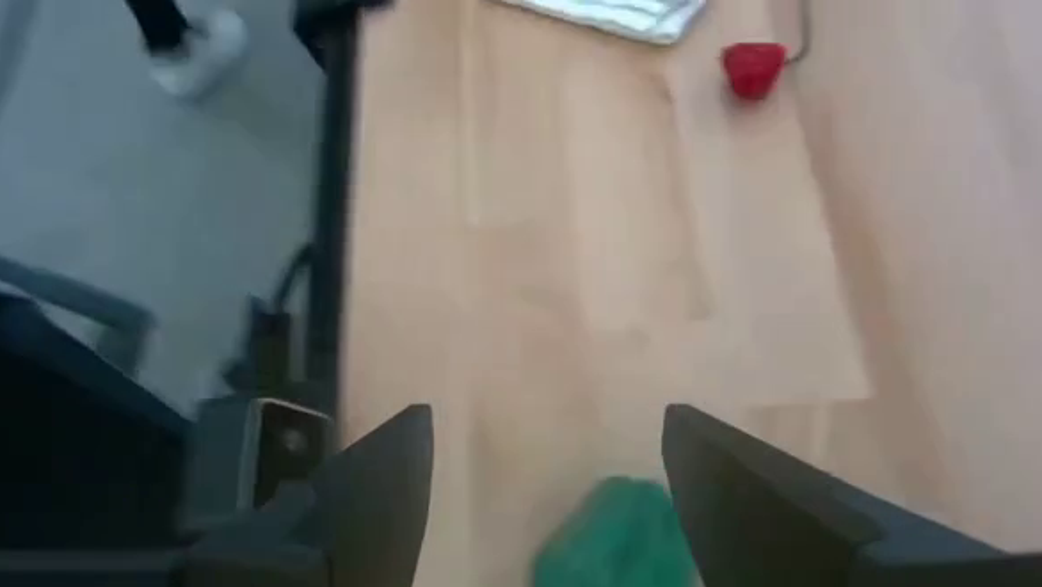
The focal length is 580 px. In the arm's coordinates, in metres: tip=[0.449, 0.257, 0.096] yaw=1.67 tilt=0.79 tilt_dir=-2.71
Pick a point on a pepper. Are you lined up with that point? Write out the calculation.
Pepper: pixel (614, 561)
Spot straight below the gripper: (615, 472)
Offset right in the picture ≈ 0.001 m
Offset up in the picture ≈ -0.026 m
Picture right, in the arm's axes = (cos(yaw), sin(yaw)) = (cos(1.67), sin(1.67)) = (-0.099, 0.995)
Picture up, in the arm's axes = (-sin(yaw), cos(yaw)) = (-0.995, -0.099)
Move = offset right · picture right + offset up · picture up = 0.001 · (-0.099, 0.995) + (-0.026) · (-0.995, -0.099) = (0.026, 0.004) m
Target = tip + move = (0.449, 0.257) + (0.026, 0.004) = (0.475, 0.261) m
Distance to move = √(0.026² + 0.004²) = 0.026 m
Lined up (within 0.02 m)? 0.026 ≥ 0.02, so no
